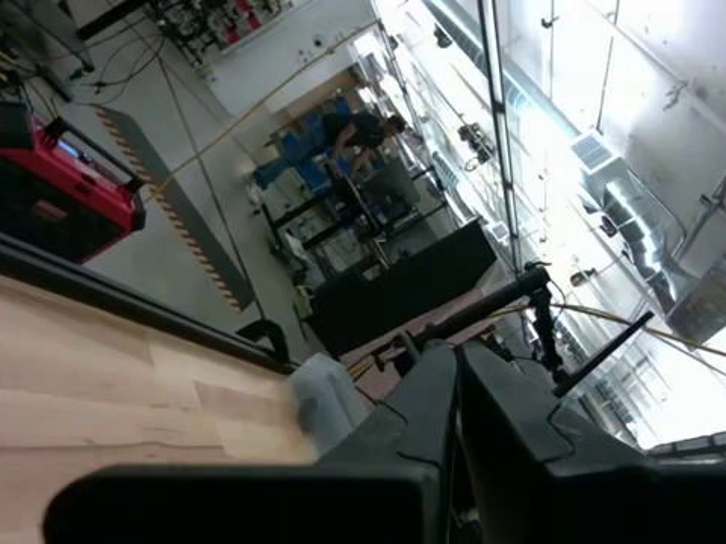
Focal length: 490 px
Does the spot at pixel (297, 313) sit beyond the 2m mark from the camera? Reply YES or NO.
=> YES
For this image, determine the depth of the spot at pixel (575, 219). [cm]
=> 435.7cm
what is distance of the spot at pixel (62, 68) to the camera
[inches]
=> 109.8in
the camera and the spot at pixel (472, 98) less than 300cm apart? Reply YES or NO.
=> NO
